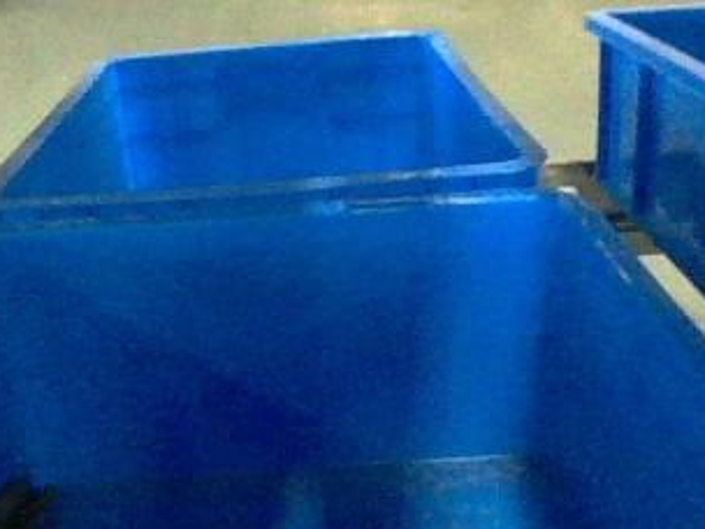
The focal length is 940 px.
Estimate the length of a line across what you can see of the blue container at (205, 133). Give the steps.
True span ≈ 31.8 cm
Edges: (19, 150), (500, 107)
Span in pixels = √((500 - 19)² + (150 - 107)²) = 483 px
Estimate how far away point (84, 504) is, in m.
0.513
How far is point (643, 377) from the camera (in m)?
0.358
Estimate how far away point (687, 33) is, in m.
0.853
